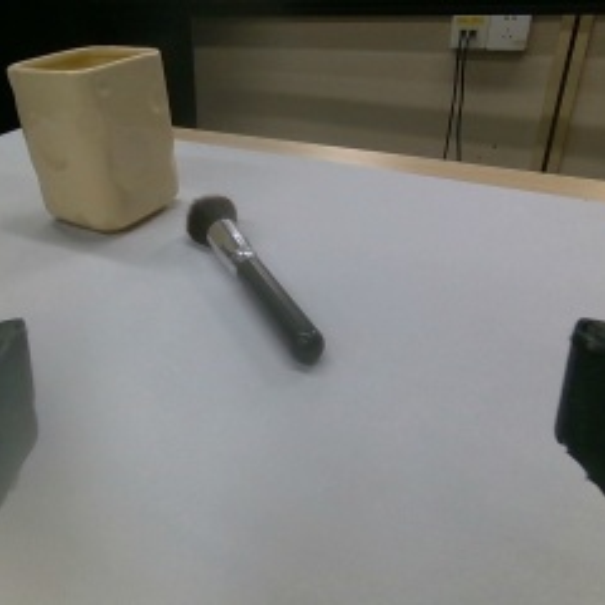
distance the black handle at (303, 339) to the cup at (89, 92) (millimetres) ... 204
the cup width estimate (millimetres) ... 98
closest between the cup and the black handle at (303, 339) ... black handle
